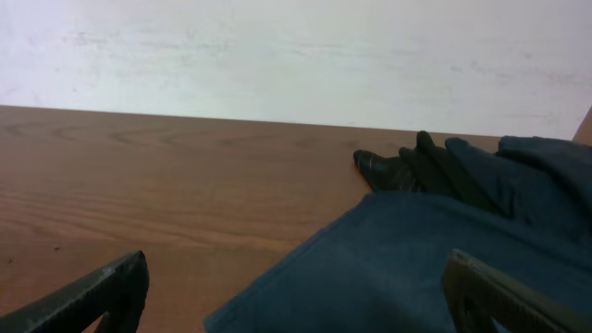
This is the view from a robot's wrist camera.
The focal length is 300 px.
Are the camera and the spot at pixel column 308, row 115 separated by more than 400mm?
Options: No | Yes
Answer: Yes
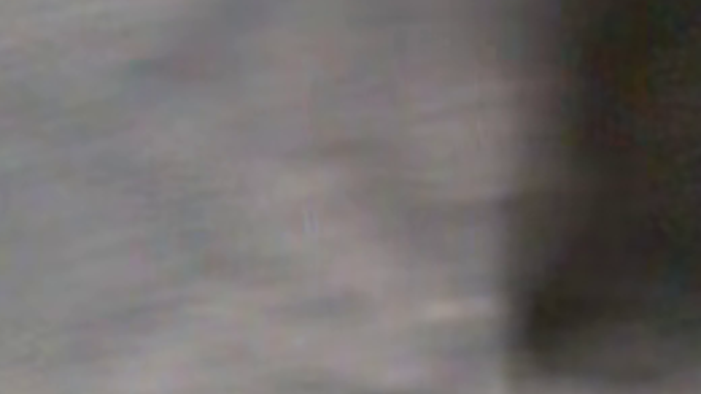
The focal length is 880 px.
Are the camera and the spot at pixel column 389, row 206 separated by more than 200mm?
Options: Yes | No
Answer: No
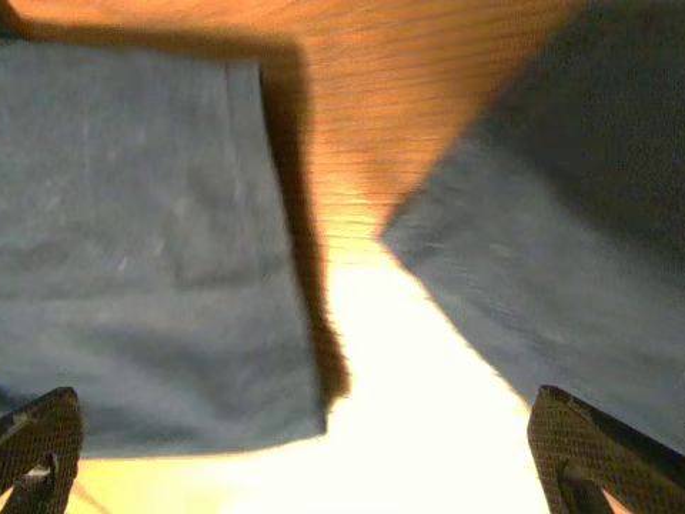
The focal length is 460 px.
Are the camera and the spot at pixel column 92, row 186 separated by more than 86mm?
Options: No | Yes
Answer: Yes
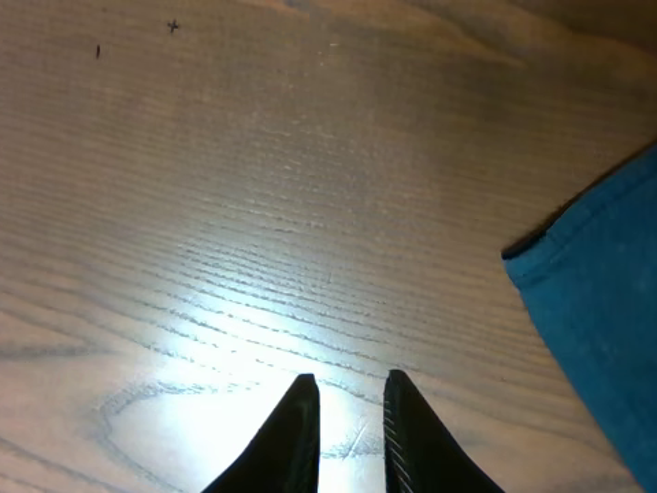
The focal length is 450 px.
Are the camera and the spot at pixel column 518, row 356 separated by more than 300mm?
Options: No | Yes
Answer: No
